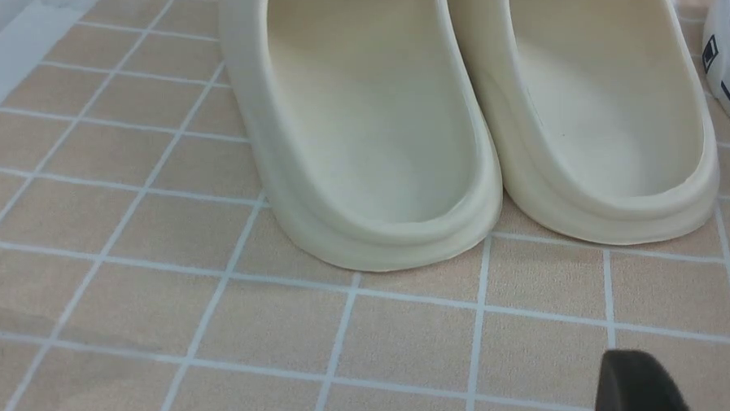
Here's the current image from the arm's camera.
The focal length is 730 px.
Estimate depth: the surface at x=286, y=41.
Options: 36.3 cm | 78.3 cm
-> 36.3 cm
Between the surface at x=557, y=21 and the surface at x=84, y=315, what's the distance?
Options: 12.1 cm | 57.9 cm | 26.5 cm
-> 26.5 cm
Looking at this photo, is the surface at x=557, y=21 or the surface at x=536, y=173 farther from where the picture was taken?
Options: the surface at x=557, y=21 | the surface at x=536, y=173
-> the surface at x=557, y=21
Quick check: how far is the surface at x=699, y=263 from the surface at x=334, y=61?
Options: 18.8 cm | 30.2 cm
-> 18.8 cm
